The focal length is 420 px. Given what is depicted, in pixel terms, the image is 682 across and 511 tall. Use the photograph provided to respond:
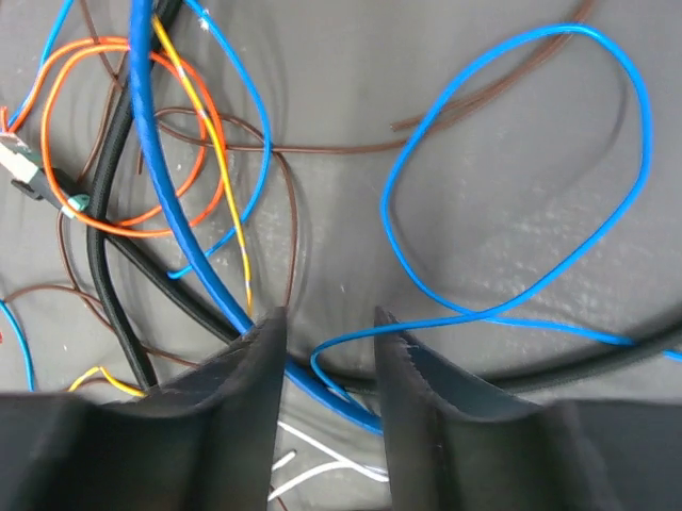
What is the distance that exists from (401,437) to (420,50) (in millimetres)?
111

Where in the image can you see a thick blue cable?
[178, 215]

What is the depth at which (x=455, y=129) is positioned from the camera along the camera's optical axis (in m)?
0.132

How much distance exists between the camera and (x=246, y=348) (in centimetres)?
10.2

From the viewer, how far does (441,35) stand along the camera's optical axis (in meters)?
0.127

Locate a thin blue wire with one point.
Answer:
(512, 287)

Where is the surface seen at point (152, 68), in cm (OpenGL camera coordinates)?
(-6.8, 6.9, -14.9)

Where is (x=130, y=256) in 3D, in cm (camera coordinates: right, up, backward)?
(-8.5, 0.1, -16.7)

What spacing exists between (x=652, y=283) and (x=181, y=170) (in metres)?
0.166

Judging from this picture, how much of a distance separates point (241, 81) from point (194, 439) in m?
0.127

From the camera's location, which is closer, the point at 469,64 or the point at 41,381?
the point at 469,64

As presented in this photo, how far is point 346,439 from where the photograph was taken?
0.551ft

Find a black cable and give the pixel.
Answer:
(97, 247)

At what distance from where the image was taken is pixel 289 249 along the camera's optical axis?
0.155m

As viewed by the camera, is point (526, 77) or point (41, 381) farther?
point (41, 381)

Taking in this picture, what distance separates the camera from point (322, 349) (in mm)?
162

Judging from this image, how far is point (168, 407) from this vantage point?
2.54 inches

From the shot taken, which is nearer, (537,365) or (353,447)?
(537,365)

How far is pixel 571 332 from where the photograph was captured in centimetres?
13.8

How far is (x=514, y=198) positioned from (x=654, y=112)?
44 millimetres
